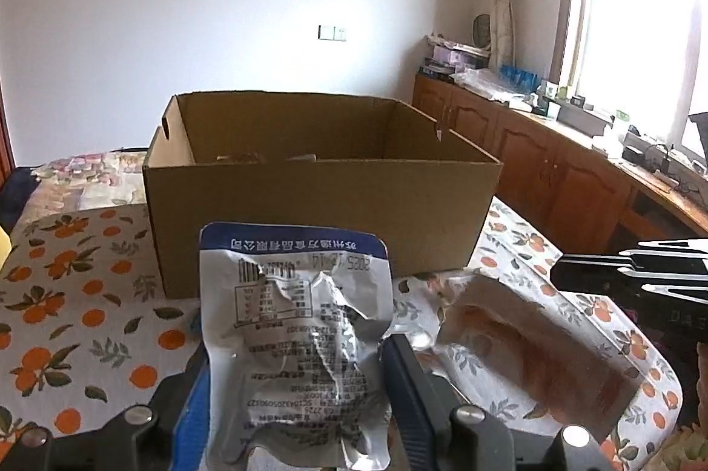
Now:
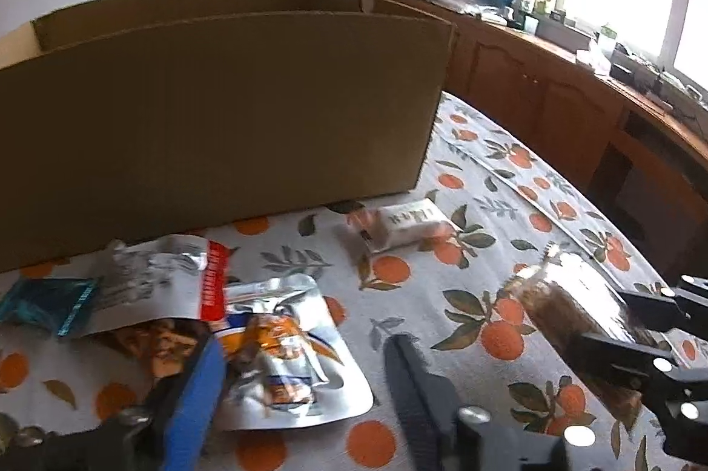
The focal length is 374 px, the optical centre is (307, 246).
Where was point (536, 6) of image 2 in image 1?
[559, 91]
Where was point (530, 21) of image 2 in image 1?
[552, 107]
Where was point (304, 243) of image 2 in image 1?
[404, 298]
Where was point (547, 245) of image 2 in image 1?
[551, 304]
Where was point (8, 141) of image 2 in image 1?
[235, 210]
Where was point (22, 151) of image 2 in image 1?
[242, 219]
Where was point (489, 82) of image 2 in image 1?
[513, 166]
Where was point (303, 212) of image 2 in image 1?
[400, 278]
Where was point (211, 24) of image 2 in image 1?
[379, 165]
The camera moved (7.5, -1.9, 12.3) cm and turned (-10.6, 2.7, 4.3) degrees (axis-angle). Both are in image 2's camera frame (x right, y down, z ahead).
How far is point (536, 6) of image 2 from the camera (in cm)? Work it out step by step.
In image 1: (559, 91)
Lens distortion: too large to triangulate
Depth ≈ 124.0 cm
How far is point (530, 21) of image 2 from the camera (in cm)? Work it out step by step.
In image 1: (552, 107)
Lens distortion: too large to triangulate
Depth ≈ 123.3 cm
